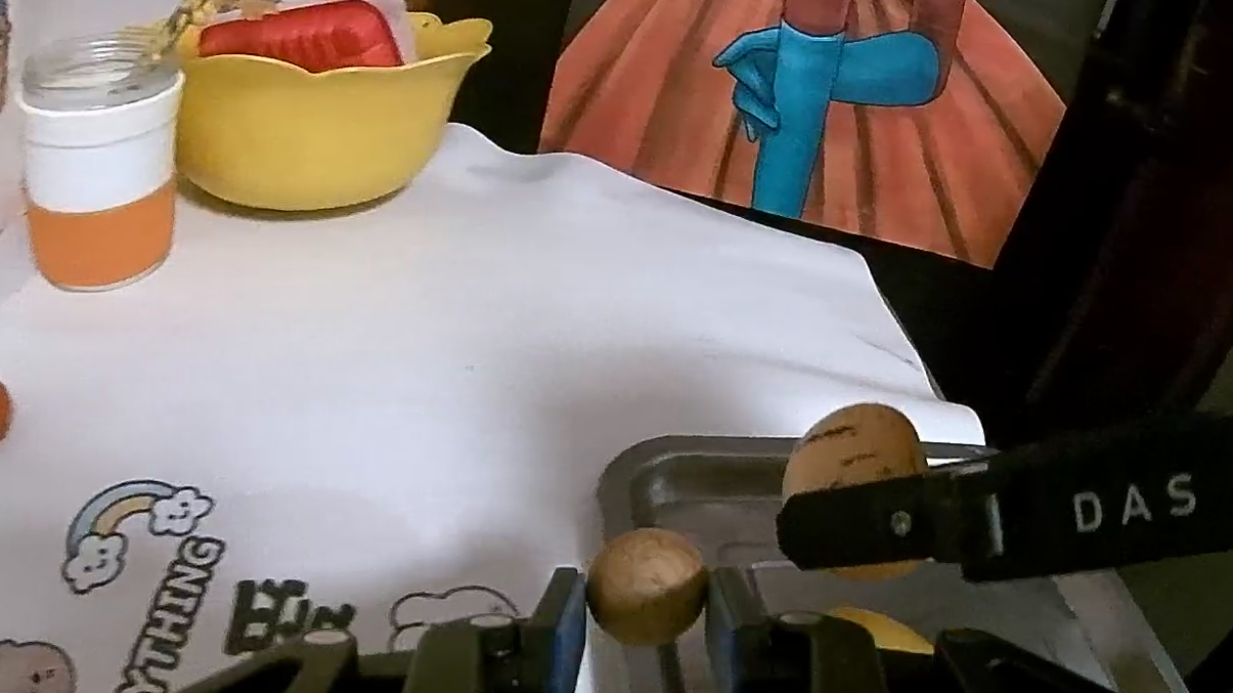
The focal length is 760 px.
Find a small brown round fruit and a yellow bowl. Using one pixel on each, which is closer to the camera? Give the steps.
Small brown round fruit: pixel (646, 579), depth ≈ 16.0 cm
Yellow bowl: pixel (276, 136), depth ≈ 32.5 cm
Depths: 16.0 < 32.5
Closer: small brown round fruit
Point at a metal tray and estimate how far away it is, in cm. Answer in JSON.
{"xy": [714, 491], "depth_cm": 28.2}
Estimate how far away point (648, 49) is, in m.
0.713
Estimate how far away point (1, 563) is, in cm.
16.8
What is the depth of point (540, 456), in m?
0.282
